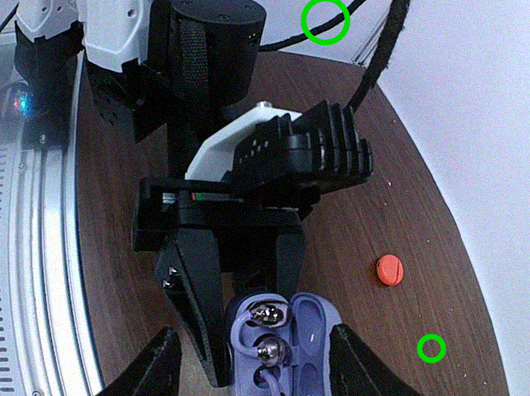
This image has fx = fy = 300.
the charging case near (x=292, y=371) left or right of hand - right
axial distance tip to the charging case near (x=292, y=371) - 8 millimetres
